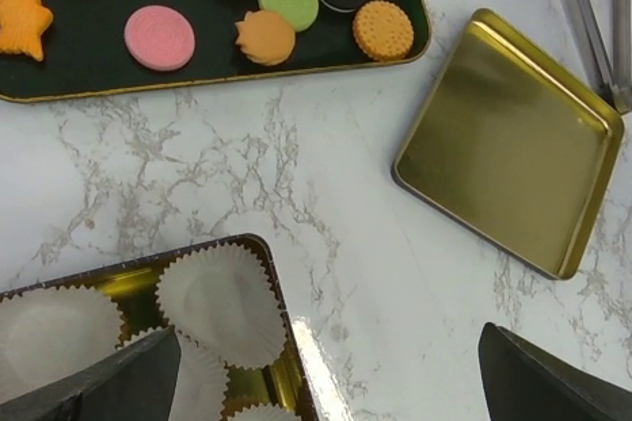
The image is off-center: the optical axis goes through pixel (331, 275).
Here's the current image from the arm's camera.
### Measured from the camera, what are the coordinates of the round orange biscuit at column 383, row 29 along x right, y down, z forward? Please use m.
(0.039, -0.186, 0.400)

